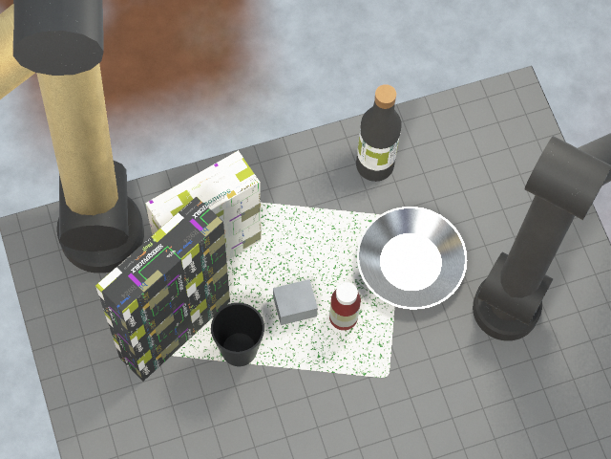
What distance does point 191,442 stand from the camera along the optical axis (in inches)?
80.02

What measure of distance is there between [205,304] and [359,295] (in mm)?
223

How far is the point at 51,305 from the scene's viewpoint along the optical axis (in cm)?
210.8

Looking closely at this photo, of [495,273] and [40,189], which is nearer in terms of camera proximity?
[495,273]

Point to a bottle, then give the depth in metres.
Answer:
[379,137], 2.064 metres

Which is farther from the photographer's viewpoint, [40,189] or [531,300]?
[40,189]

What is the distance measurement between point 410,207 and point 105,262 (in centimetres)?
46.8

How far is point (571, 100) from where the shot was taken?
3162 mm

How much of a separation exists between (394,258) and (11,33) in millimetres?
794

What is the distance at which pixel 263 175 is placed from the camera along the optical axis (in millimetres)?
2198

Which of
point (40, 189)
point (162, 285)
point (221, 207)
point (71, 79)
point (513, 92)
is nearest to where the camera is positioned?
point (71, 79)

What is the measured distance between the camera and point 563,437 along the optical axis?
6.714 feet

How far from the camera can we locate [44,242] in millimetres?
2147

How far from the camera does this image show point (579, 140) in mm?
3125

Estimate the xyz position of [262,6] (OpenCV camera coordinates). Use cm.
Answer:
(-10.0, -51.2, 324.1)

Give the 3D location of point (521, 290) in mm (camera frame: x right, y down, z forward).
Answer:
(303, 85, 1977)

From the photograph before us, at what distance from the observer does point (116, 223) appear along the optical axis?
6.580 ft

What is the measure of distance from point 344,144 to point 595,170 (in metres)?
0.57
